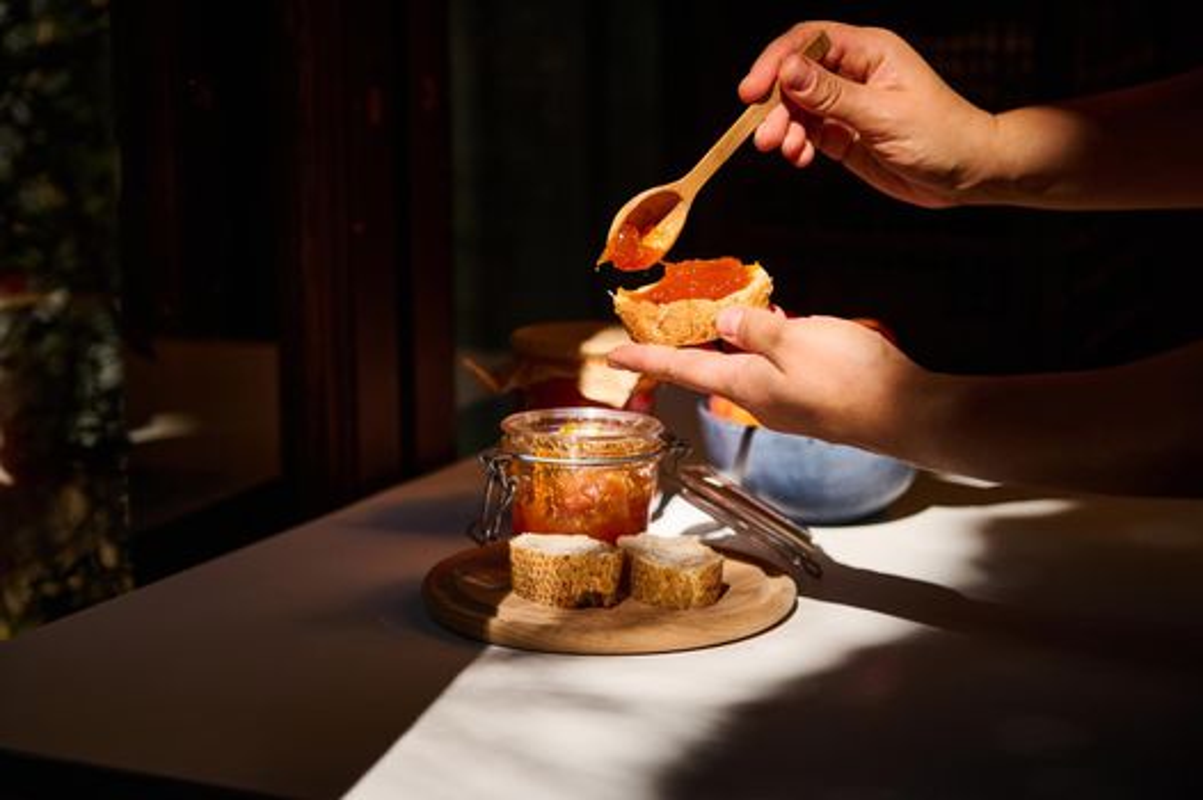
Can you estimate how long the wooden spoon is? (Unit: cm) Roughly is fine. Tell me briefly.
It measures roughly 18 cm.
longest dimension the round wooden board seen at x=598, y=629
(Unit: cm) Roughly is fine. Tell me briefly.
About 18 cm.
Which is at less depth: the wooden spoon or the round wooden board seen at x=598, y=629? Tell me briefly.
The closer one is the round wooden board.
